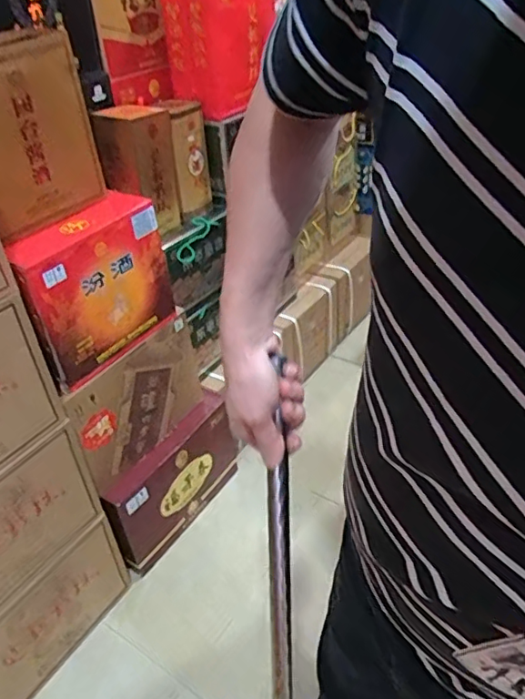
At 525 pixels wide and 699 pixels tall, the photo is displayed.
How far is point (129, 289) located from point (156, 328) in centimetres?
13.8

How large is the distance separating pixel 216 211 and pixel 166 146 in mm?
218

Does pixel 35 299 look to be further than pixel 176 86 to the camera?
No

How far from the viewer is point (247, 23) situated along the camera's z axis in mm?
1376

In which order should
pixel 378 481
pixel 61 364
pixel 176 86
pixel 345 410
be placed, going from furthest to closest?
1. pixel 345 410
2. pixel 176 86
3. pixel 61 364
4. pixel 378 481

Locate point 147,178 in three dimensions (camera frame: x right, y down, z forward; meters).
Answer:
(-0.264, -0.394, 1.285)

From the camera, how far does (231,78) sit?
4.568 ft

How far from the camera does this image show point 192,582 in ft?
4.887

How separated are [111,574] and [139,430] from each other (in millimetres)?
359

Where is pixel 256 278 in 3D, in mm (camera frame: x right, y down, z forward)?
(-6, -63, 502)

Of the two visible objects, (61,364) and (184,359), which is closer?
(61,364)

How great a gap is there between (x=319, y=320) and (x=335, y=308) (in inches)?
4.46

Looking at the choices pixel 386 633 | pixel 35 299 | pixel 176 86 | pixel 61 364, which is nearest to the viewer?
pixel 386 633

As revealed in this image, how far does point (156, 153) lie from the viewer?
1.294 m

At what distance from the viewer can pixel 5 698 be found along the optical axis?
1.201 meters

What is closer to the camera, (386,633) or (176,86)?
(386,633)

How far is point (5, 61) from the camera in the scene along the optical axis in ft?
3.079

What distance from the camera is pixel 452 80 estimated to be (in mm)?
227

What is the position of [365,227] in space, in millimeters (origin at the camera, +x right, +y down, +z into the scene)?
(411, -486, 2235)

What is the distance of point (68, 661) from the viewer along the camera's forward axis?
4.278 feet

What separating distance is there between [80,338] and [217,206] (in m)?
0.556

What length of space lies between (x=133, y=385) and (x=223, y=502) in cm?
58.6

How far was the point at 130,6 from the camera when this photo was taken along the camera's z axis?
1.308m
